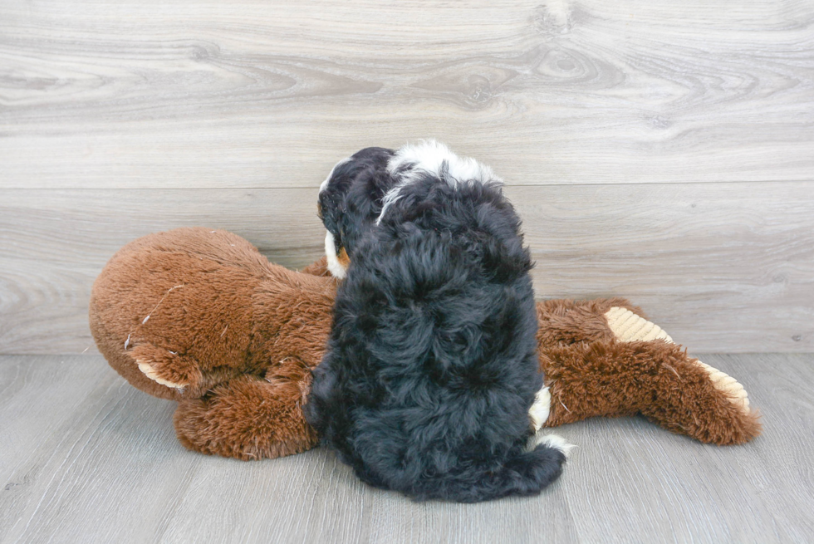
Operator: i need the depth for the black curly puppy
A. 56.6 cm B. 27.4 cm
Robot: A
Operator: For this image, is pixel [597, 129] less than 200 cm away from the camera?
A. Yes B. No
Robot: A
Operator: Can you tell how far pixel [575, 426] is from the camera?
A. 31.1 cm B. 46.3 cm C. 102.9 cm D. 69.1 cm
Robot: D
